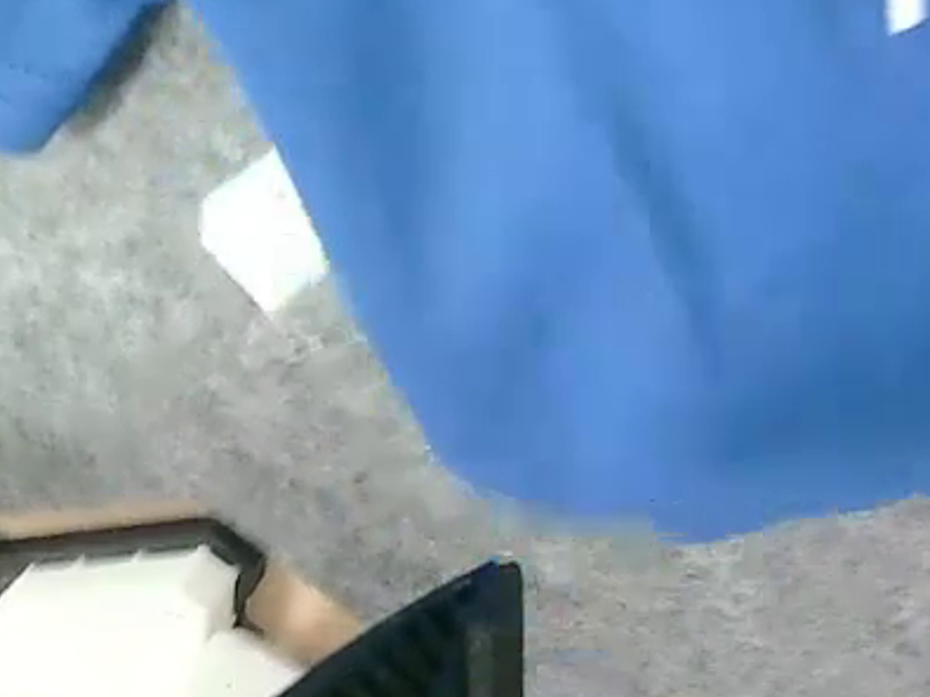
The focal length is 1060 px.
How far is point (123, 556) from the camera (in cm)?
23.2
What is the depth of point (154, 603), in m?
0.22
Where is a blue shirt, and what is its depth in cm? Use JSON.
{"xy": [667, 191], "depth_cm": 16.1}
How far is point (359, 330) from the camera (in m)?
0.19
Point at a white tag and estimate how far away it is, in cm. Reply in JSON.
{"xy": [262, 231], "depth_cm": 18.4}
